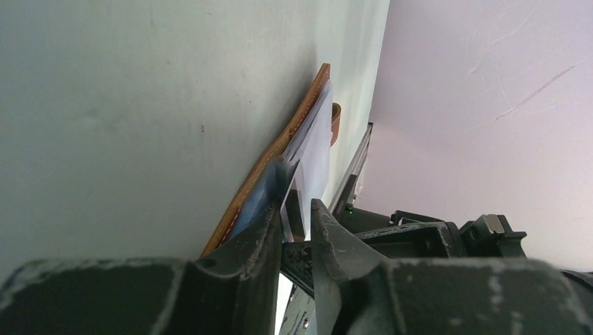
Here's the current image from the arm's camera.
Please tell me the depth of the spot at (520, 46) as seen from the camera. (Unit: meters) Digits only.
0.506
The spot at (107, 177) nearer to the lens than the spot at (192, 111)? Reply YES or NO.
YES
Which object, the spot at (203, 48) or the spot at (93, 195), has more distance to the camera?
spot at (203, 48)
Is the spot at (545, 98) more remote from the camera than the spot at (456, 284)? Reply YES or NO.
YES
